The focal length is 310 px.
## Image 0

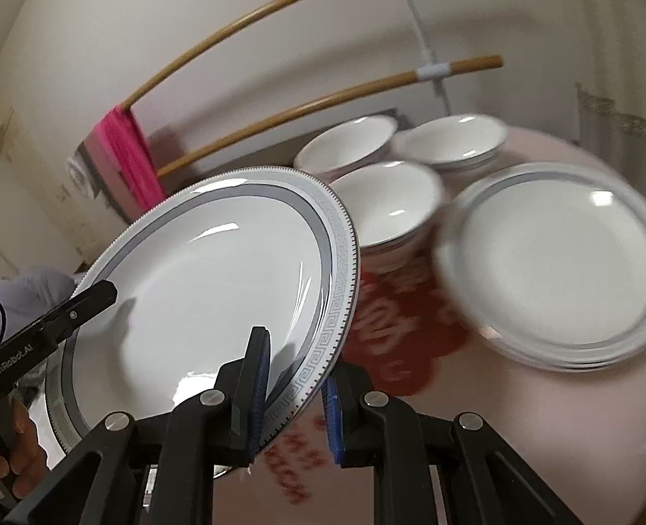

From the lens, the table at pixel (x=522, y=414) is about 13.6 centimetres away.
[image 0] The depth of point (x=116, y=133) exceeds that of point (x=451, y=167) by 102.9 centimetres.
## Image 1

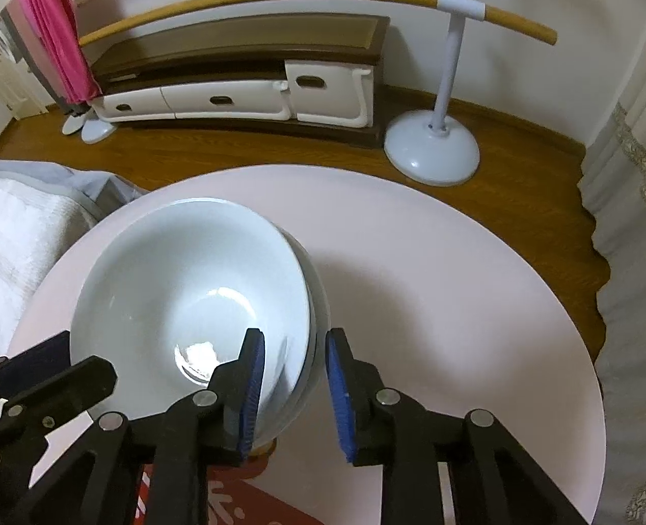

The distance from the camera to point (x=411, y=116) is 104.4 centimetres.
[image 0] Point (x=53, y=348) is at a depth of 12.5 centimetres.
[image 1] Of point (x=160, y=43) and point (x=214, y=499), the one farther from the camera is point (x=160, y=43).
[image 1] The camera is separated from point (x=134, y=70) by 89.4 centimetres.
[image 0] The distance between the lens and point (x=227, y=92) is 133.9 centimetres.
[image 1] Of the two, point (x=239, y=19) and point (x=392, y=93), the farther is point (x=392, y=93).
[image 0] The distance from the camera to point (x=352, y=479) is 15.0 centimetres.
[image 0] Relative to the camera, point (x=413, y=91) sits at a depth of 121.0 centimetres.
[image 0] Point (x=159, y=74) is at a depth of 106.9 centimetres.
